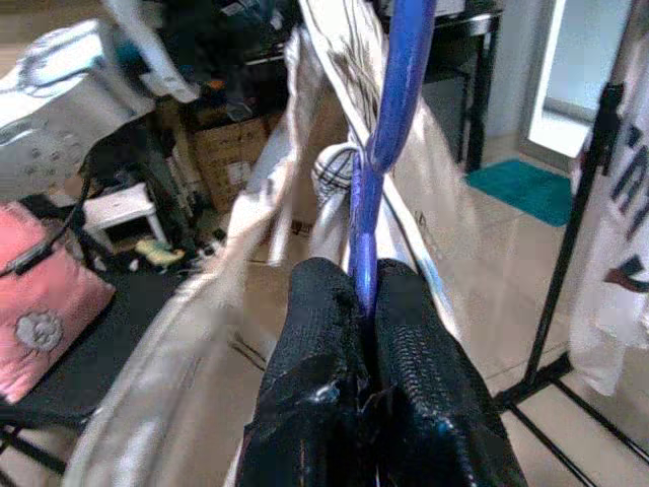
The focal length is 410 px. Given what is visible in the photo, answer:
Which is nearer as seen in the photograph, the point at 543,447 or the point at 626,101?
the point at 626,101

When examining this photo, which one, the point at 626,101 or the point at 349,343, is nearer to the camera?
the point at 349,343

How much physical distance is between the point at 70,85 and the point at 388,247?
0.226 m

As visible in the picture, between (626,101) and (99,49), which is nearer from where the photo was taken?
(99,49)

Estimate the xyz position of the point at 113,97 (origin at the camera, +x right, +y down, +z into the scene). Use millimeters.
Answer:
(-129, -86, 252)

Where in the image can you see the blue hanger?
(390, 111)

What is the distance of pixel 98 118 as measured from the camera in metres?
0.256

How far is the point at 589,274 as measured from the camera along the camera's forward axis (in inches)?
26.11

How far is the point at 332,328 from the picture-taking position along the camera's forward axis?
0.067 metres

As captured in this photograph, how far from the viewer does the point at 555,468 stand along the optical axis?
797mm

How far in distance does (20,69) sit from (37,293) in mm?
684

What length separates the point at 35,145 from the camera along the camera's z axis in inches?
9.70

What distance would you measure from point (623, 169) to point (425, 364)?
0.690 metres

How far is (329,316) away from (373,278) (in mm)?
18

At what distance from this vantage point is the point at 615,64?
58.0 cm

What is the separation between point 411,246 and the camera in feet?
0.339

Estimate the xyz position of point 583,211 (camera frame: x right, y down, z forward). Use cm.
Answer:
(42.6, -4.5, 67.6)

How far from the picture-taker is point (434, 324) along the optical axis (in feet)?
0.227
